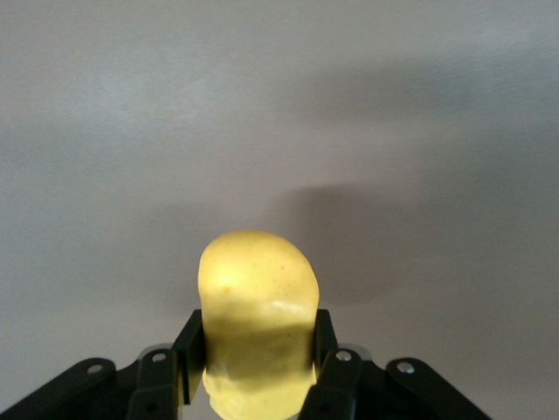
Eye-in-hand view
Okay, the surface at (90, 90) versus the surface at (281, 326): which one's closer to the camera? Answer in JSON.
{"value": "surface at (281, 326)"}

Could you estimate how far the surface at (464, 257) is from the camera in cm? Answer in JSON.
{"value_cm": 23.6}

Find the depth of the surface at (406, 352). Give it in cm. Answer in JSON.
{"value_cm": 26.5}

